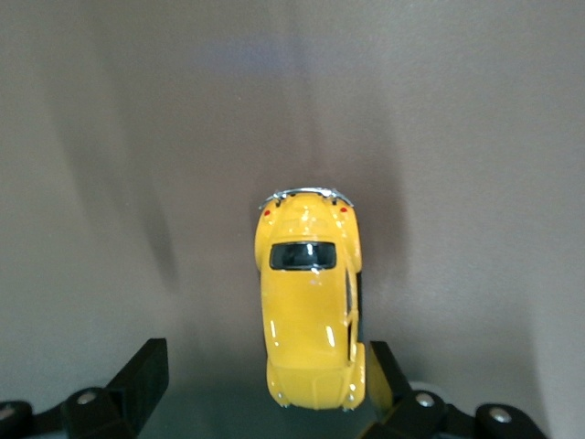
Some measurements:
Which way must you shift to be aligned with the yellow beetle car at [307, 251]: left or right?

right

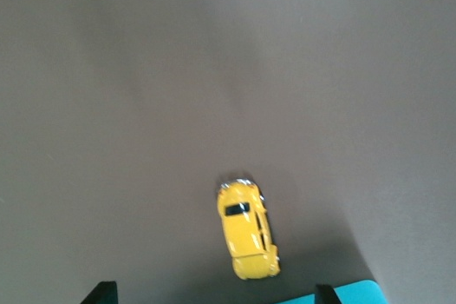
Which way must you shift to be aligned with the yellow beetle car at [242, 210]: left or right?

right

